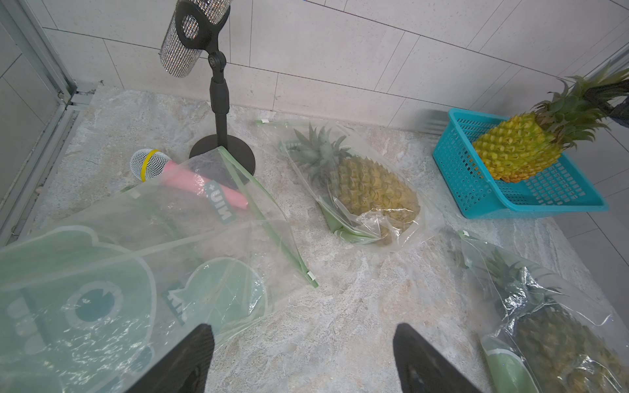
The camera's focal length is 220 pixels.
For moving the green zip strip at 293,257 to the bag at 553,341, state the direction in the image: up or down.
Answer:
Down.
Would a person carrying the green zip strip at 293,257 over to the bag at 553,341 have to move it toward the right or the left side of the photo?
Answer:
Right.
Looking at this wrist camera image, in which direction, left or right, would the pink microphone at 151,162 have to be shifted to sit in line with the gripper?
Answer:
Right.
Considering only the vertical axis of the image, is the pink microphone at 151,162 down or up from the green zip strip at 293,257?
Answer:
Up.
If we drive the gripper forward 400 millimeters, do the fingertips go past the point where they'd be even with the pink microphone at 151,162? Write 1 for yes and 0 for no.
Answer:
1
